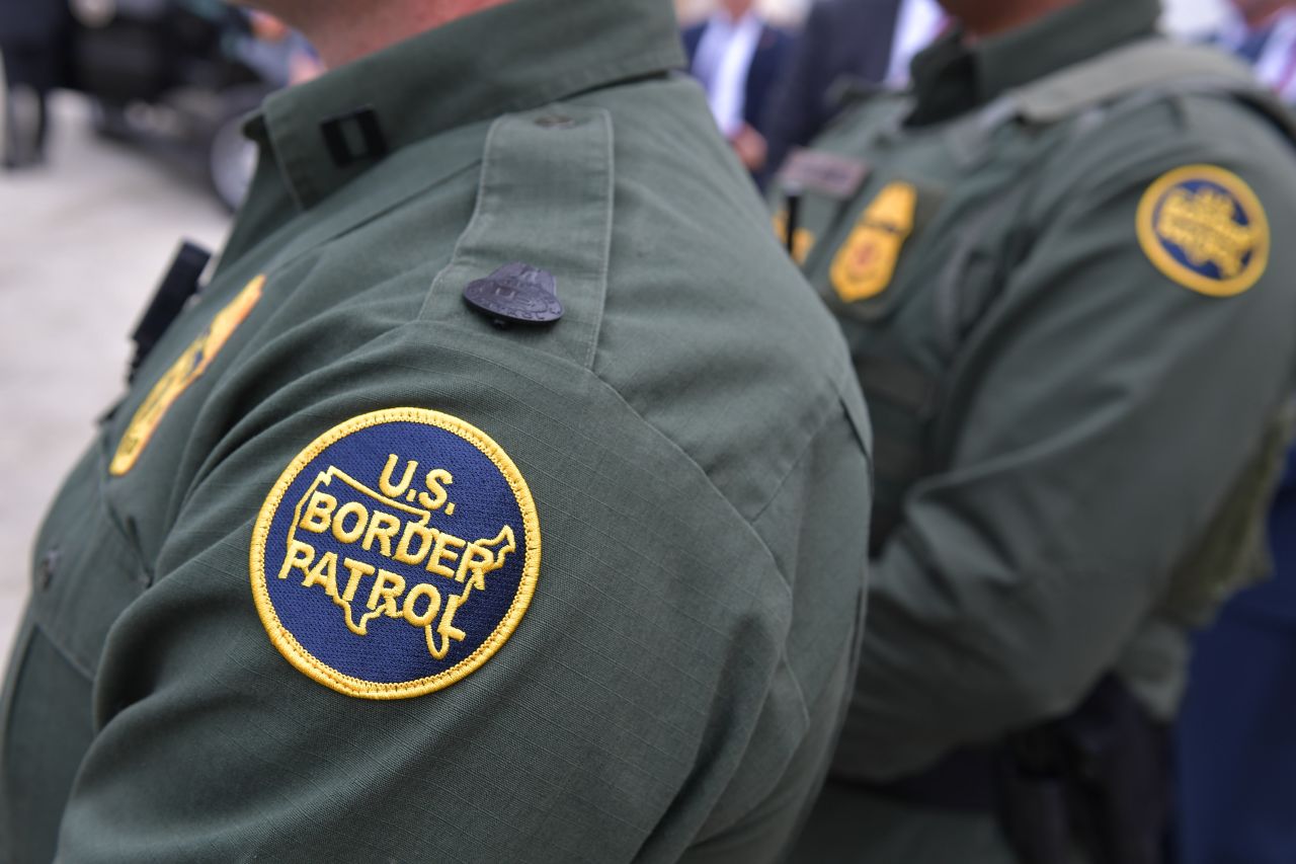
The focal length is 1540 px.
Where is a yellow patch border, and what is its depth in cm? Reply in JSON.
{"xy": [463, 664], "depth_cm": 48.6}
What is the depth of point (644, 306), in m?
0.54
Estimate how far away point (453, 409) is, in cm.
49.7
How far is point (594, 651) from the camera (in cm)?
49.8
